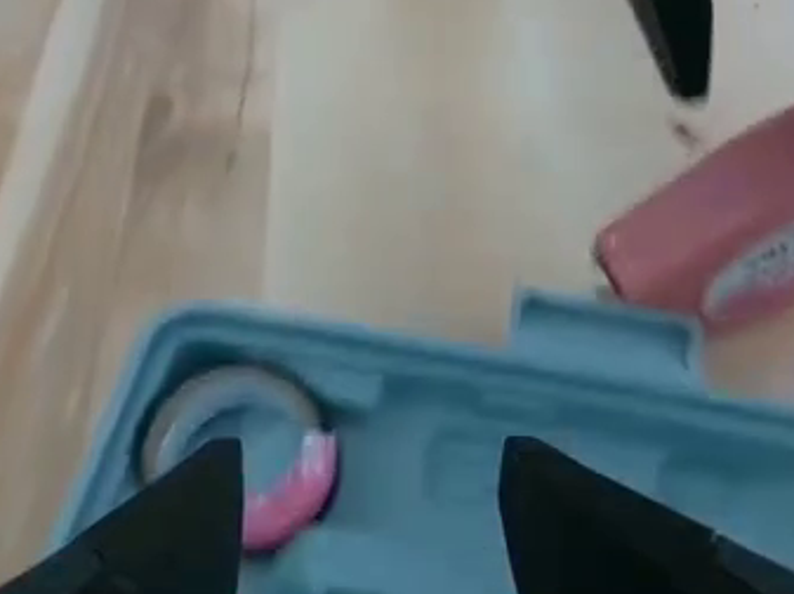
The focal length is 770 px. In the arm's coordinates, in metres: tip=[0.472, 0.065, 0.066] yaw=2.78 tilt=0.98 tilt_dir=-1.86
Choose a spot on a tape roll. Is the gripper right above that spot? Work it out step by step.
Tape roll: at (295, 498)
Going straight down, the gripper lands at: (378, 581)
Gap right in the picture ≈ -0.017 m
Gap up in the picture ≈ 0.016 m
Picture right, in the arm's axes = (cos(yaw), sin(yaw)) = (cos(2.78), sin(2.78)) = (-0.935, 0.354)
Picture up, in the arm's axes = (-sin(yaw), cos(yaw)) = (-0.354, -0.935)
Move = gap right × picture right + gap up × picture up = -0.017 × (-0.935, 0.354) + 0.016 × (-0.354, -0.935) = (0.010, -0.021) m
Target = tip + move = (0.472, 0.065) + (0.010, -0.021) = (0.482, 0.044) m
Length of the move = √(0.010² + (-0.021)²) = 0.023 m
Lined up (within 0.02 m)? 0.023 ≥ 0.02, so no
